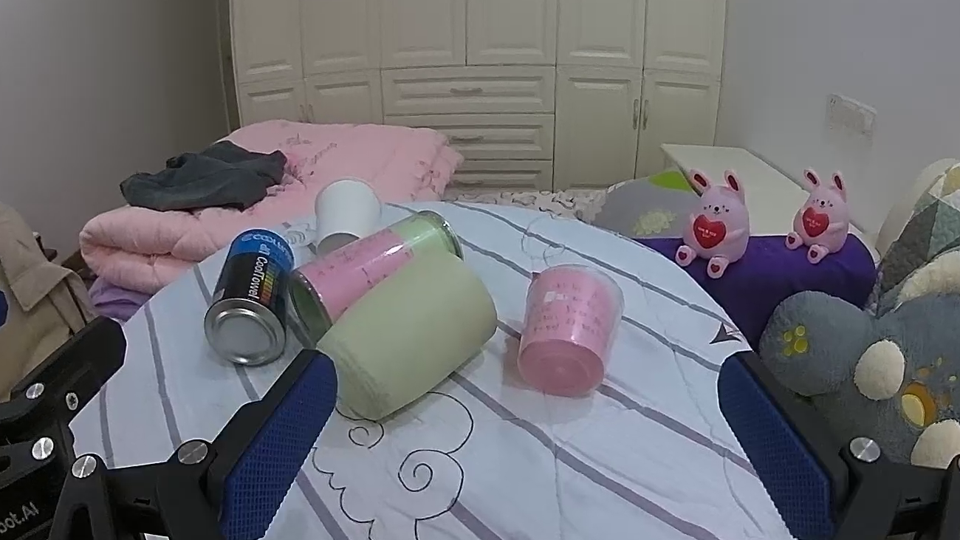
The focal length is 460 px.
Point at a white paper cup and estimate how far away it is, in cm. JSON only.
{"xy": [343, 213], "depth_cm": 39.9}
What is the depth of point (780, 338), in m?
0.66
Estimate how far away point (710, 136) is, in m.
2.07
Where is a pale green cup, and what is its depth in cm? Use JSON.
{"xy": [416, 337], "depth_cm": 25.5}
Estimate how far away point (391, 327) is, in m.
0.25
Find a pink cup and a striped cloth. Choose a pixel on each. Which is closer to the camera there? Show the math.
Pink cup: pixel (571, 326), depth ~ 26.7 cm
Striped cloth: pixel (535, 496), depth ~ 20.8 cm
Comparison: 20.8 < 26.7
Answer: striped cloth
